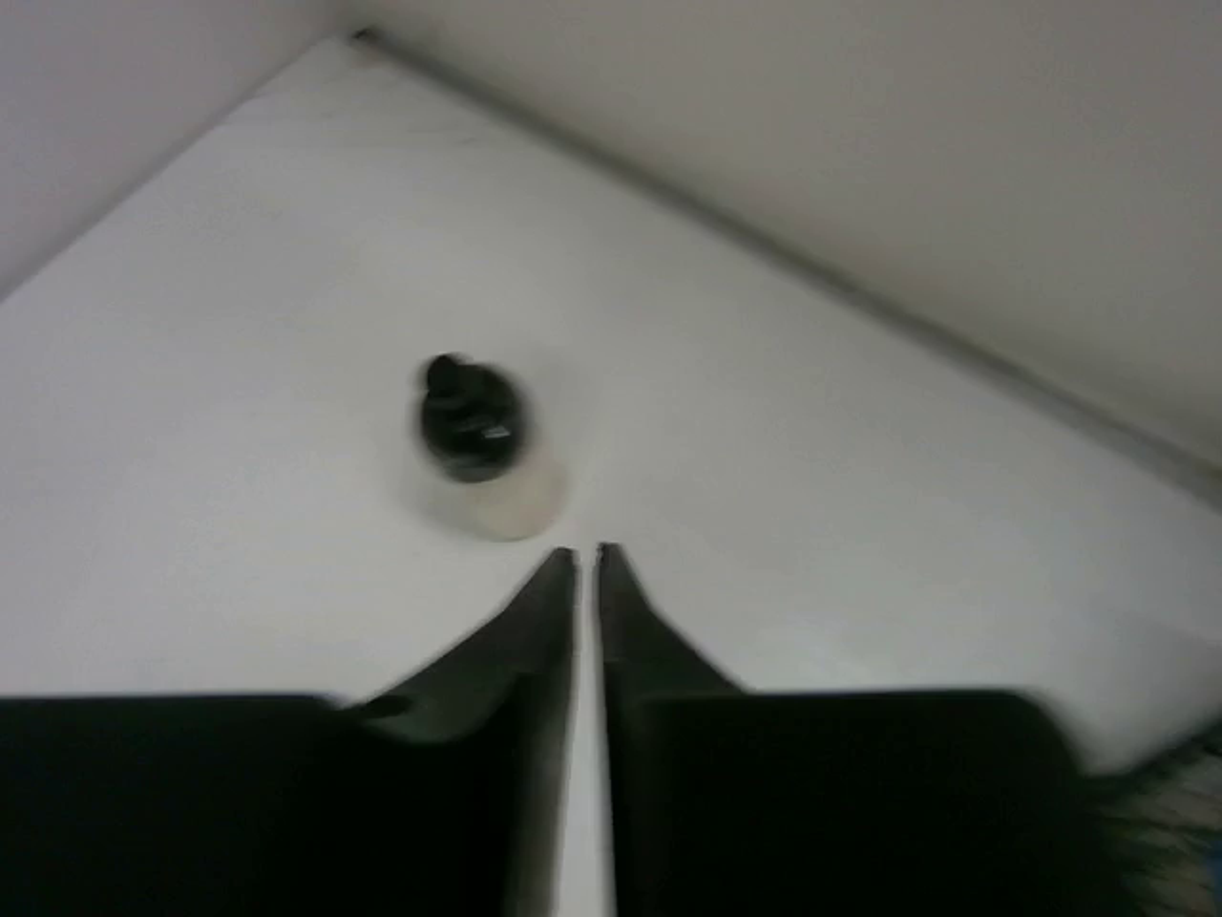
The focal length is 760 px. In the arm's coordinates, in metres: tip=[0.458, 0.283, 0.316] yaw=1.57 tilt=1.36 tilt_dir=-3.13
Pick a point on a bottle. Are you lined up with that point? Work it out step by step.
Bottle: at (482, 434)
Spot straight below the gripper: (646, 745)
Error right in the image: about -0.067 m
Error up in the image: about 0.122 m
Image right, in the arm's axes = (cos(yaw), sin(yaw)) = (cos(1.57), sin(1.57)) = (0.001, 1.000)
Image up, in the arm's axes = (-sin(yaw), cos(yaw)) = (-1.000, 0.001)
Move = error right * image right + error up * image up = -0.067 * (0.001, 1.000) + 0.122 * (-1.000, 0.001) = (-0.122, -0.067) m
New position = tip + move = (0.458, 0.283) + (-0.122, -0.067) = (0.336, 0.216) m
Distance to move = sqrt((-0.122)^2 + (-0.067)^2) = 0.139 m
Lined up (within 0.02 m)? 0.139 >= 0.02, so no
